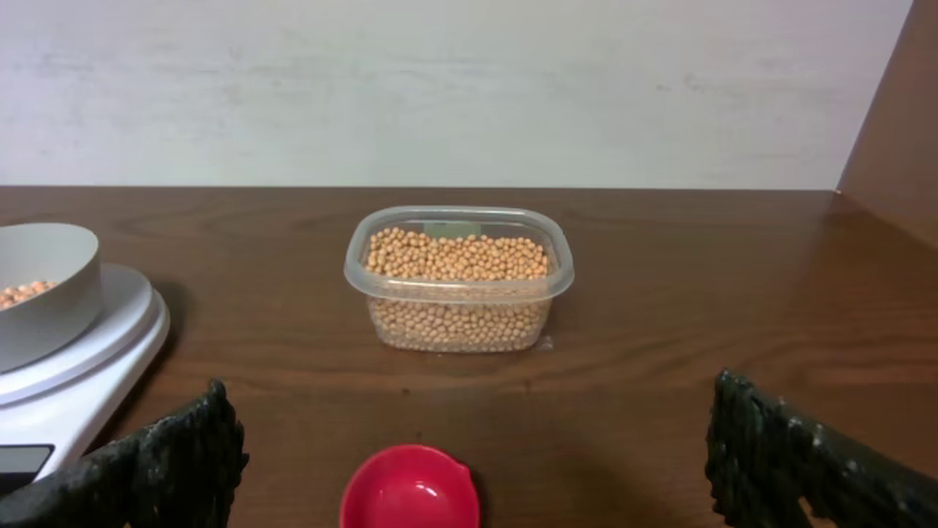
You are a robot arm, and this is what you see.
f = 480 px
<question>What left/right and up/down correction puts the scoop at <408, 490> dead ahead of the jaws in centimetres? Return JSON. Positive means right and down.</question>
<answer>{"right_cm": -2.9, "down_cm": 13.3}</answer>
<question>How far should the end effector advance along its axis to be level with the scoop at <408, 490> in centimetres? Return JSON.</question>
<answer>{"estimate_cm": 9.8}</answer>
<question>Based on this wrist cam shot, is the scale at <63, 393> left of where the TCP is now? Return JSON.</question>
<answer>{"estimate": true}</answer>
